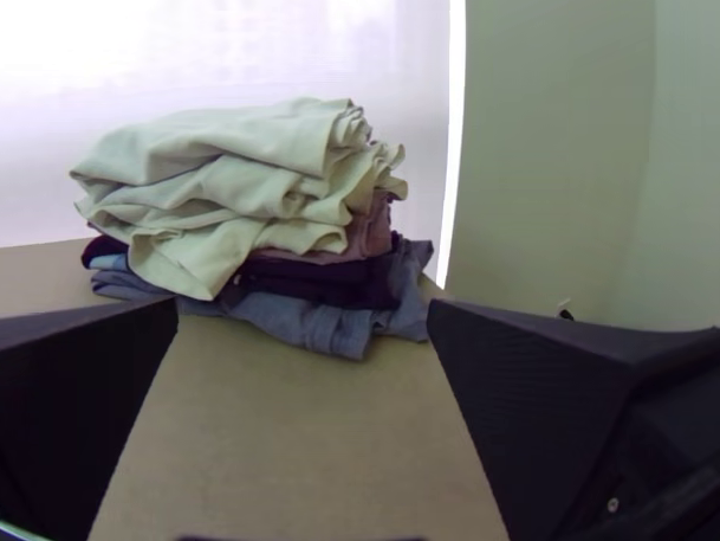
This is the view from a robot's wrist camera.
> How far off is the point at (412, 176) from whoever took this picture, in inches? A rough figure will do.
It's roughly 29 inches from the lens.
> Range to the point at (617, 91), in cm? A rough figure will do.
Its depth is about 71 centimeters.
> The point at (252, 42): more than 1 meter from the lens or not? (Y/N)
N
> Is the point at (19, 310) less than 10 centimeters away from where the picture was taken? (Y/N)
N
